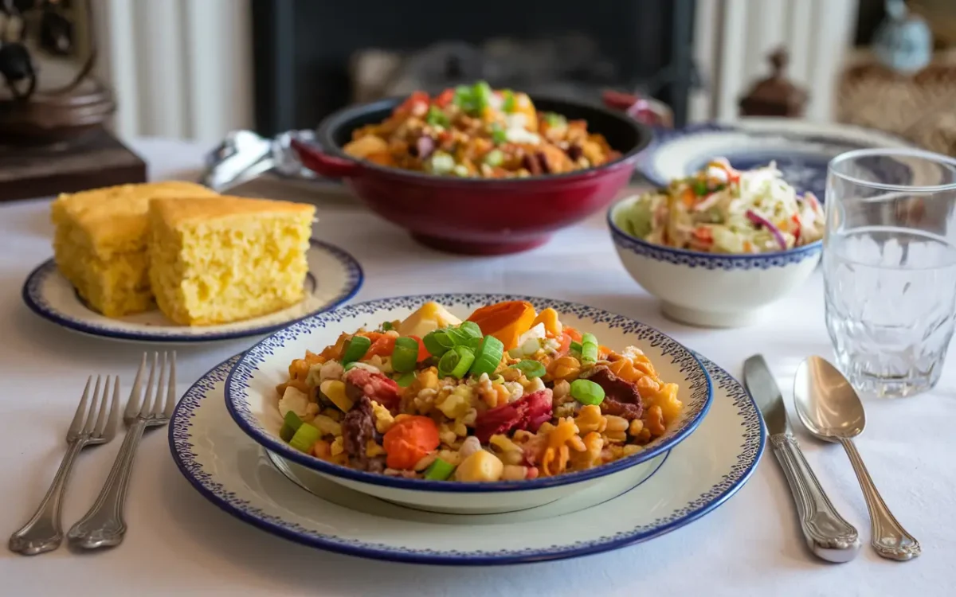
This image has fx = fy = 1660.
Question: How long is the plate of cornbread at (183, 264) in actual size? Answer in inches. A rough figure will do.
Answer: 7

Question: Can you measure the red dutch oven pot at (476, 197) to the silver spoon at (843, 425)? Answer in inches. A rough figure will do.
Answer: 12

Question: Which sits further from the lens, the silver spoon or the decorative blue and white platter at (460, 536)?
Answer: silver spoon

